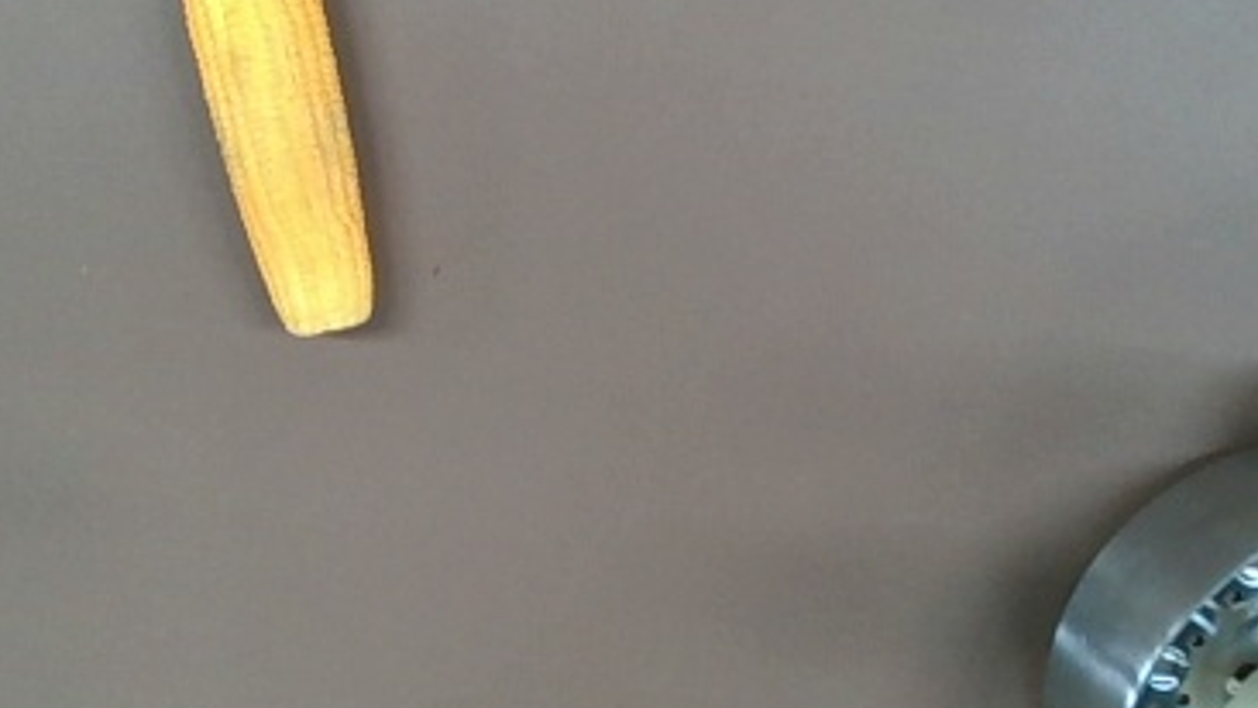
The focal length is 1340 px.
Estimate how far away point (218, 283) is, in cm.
55.9
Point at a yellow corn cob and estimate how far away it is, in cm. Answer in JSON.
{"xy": [252, 1], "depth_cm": 49.1}
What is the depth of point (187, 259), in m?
0.557
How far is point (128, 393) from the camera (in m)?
0.570
